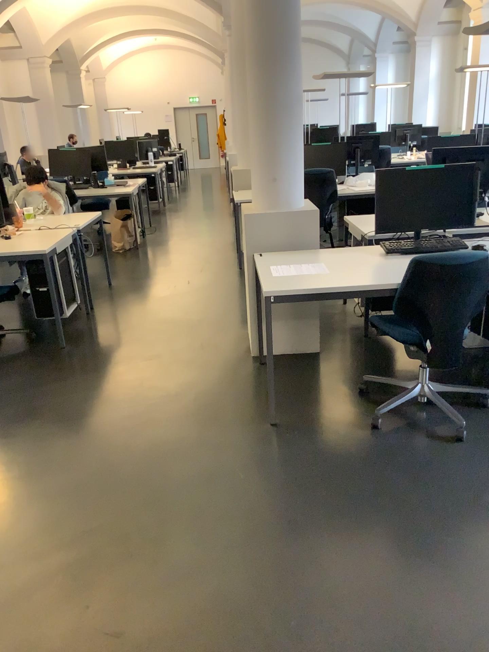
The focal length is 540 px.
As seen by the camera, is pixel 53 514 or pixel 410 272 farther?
pixel 410 272

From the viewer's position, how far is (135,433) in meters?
2.81

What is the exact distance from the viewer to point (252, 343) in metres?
3.68

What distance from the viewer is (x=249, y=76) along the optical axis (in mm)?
3199

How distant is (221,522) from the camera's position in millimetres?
2139

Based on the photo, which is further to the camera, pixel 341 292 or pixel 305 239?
pixel 305 239

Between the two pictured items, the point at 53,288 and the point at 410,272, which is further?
the point at 53,288

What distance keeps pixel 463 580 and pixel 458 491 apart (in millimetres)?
471

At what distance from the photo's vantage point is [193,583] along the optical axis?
186 centimetres

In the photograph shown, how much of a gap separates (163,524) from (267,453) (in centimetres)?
64

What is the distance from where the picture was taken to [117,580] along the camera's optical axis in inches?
74.6

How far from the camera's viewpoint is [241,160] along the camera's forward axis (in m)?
3.41

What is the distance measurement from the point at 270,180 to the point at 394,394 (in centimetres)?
150

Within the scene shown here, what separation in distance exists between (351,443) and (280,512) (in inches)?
23.9

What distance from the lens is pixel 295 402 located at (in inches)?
119

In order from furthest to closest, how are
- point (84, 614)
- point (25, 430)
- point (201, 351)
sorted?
point (201, 351) > point (25, 430) > point (84, 614)

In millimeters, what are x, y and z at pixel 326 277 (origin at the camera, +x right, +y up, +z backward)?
(415, 207, -2730)

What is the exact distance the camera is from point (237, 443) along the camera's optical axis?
2678 millimetres

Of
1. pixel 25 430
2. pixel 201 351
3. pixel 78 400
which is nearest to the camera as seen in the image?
pixel 25 430

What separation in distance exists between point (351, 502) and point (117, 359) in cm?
206

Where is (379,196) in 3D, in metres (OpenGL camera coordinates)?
(0.79, 0.71, -3.14)

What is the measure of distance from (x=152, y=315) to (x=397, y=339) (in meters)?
2.35

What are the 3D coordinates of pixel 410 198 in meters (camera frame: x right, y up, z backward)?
(0.94, 0.68, -3.07)
